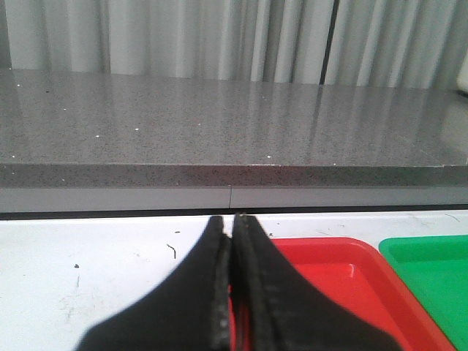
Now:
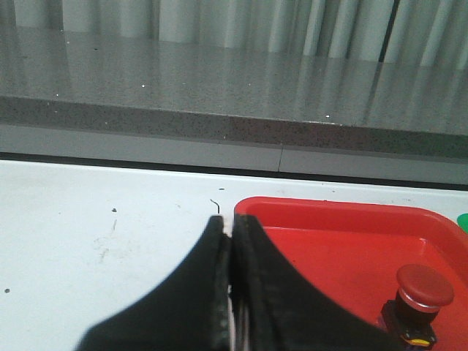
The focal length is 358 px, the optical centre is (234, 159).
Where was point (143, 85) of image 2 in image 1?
[97, 136]
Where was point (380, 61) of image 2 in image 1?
[321, 82]
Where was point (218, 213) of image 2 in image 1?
[174, 257]
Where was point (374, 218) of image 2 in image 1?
[310, 251]
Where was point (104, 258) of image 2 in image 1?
[70, 318]
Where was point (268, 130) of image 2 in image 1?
[217, 174]
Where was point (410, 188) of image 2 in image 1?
[345, 213]
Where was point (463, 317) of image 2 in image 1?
hidden
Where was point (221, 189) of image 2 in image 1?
[177, 232]
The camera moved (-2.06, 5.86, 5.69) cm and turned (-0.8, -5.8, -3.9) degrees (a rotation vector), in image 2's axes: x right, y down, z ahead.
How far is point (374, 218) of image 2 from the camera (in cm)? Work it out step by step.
Same point in image 1: (310, 251)
Lens distortion: small
Without the rotation = (310, 251) rotated by (0.8, 5.8, 3.9) degrees = (342, 254)
Disparity in y = 254 - 218 = 36 px
Pixels from centre = 254 - 159 = 95 px
Depth = (focal length · move down - pixels from centre · move ahead) / disparity = (358 · 5.86 - 95 · 5.69) / 36 = (2097.88 - 540.55) / 36 = 1557.33 / 36 = 43.3 cm
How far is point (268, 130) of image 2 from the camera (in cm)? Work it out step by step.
Same point in image 1: (217, 174)
Lens distortion: small
Without the rotation = (217, 174) rotated by (0.8, 5.8, 3.9) degrees = (252, 169)
Disparity in y = 169 - 130 = 39 px
Pixels from centre = 169 - 159 = 10 px
Depth = (focal length · move down - pixels from centre · move ahead) / disparity = (358 · 5.86 - 10 · 5.69) / 39 = (2097.88 - 56.9) / 39 = 2040.98 / 39 = 52.3 cm
